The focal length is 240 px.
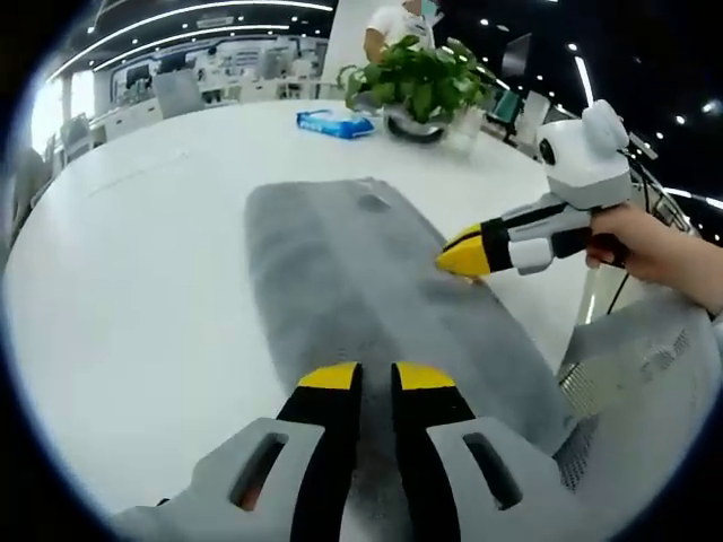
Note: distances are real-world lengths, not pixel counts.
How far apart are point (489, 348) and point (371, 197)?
208 millimetres

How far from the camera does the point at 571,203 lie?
0.13m

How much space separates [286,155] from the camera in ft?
1.16

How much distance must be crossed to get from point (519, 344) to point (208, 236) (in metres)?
0.29

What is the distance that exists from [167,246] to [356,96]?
0.55m

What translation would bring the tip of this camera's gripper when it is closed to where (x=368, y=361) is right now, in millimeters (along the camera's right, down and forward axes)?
(1, 7, 8)

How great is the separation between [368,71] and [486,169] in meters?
0.39

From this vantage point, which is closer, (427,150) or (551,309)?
(551,309)

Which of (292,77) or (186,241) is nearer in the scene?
(186,241)

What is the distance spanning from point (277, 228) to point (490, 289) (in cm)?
20.0

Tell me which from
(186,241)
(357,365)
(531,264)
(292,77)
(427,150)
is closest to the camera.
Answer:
(357,365)

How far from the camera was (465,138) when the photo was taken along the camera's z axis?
0.57m

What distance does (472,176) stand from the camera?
1.509 feet

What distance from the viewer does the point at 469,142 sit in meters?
0.58

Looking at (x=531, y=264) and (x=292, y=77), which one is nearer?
(x=531, y=264)

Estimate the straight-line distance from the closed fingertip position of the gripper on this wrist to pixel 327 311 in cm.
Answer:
4.4

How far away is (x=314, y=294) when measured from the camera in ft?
0.53

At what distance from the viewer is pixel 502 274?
23.8 cm

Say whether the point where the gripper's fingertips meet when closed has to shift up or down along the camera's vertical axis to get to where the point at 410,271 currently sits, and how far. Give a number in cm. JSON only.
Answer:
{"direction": "up", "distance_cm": 4.4}

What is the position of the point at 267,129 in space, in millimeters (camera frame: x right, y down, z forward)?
(-245, -317, 462)

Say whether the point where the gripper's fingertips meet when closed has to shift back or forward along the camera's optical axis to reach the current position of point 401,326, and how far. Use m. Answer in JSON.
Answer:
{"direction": "forward", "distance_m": 0.032}

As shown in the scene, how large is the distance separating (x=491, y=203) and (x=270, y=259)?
0.37m

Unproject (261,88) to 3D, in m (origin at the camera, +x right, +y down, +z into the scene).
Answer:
(-1.134, -1.809, 1.787)

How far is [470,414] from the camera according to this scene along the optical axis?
0.06 metres

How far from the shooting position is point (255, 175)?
289mm

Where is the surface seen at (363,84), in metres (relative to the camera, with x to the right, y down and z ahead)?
(-0.020, -0.452, 0.480)

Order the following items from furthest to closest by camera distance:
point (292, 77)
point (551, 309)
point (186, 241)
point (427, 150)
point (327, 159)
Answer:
point (292, 77) → point (427, 150) → point (327, 159) → point (551, 309) → point (186, 241)
